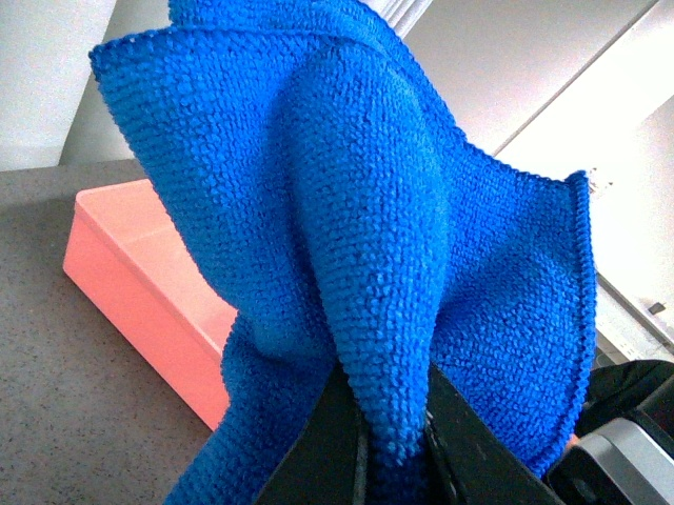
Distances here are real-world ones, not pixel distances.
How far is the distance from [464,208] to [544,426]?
62mm

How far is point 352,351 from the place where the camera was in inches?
2.83

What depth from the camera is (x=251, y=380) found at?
0.10 meters

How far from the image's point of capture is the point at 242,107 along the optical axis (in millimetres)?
87

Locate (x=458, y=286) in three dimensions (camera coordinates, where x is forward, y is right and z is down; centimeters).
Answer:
(11.7, 3.4, 0.8)

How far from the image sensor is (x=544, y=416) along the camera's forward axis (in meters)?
0.10

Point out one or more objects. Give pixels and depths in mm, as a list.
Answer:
- pink bin (138, 264): 377 mm

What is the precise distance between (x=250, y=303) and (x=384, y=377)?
0.118 feet

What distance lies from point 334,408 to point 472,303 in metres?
0.06

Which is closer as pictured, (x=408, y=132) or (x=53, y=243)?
(x=408, y=132)

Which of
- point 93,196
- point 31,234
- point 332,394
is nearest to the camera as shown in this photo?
point 332,394

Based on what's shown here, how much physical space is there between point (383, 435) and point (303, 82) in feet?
0.24

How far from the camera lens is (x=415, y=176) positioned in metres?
0.08

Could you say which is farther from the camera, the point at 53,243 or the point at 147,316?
the point at 53,243

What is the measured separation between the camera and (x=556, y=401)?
102 mm

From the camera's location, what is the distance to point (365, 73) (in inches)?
3.66

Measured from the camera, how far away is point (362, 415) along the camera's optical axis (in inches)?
2.69

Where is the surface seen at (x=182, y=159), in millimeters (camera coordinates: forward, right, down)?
(81, -30, -19)
